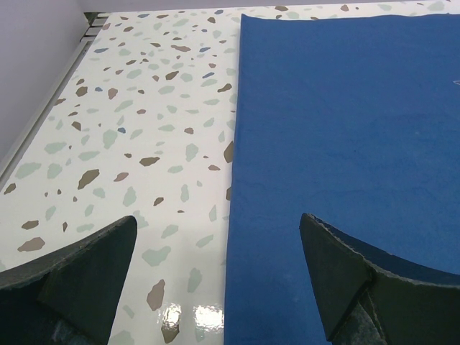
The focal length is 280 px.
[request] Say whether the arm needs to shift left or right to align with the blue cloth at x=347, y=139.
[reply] right
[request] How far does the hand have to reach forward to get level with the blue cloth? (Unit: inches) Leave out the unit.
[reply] 4.7
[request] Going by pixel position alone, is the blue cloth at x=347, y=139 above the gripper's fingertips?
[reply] yes
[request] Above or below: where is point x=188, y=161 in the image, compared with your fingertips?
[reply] above
